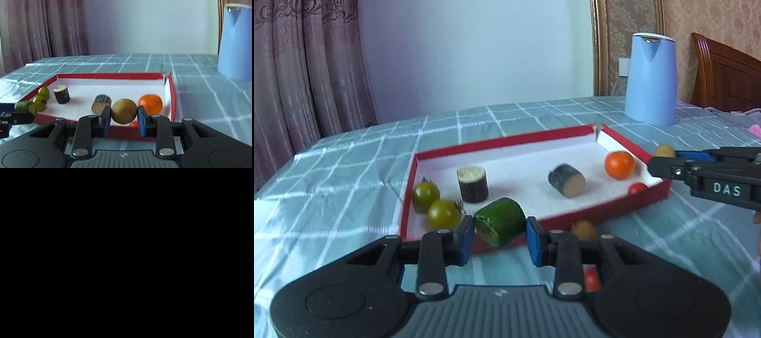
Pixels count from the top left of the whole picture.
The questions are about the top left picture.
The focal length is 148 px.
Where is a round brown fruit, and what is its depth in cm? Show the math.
Pixel: (124, 111)
Edge pixels: (124, 98), (124, 124)
Apparent size = 124 - 98 = 26 px
Actual size ≈ 2.4 cm
Depth = focal length · actual size / apparent size = 148 · 2.4 / 26 = 13.7 cm
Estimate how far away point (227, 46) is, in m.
0.37
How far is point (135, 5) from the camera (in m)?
1.13
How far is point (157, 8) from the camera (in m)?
1.05
